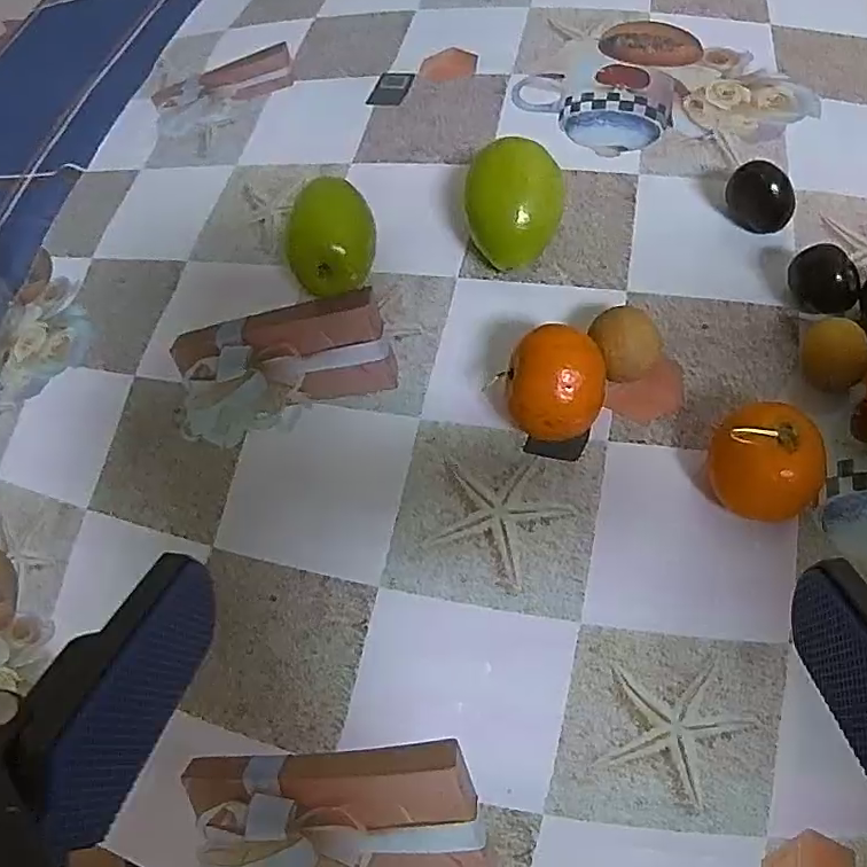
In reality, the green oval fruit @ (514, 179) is 4 centimetres wide.
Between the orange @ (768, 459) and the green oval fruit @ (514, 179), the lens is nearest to the orange.
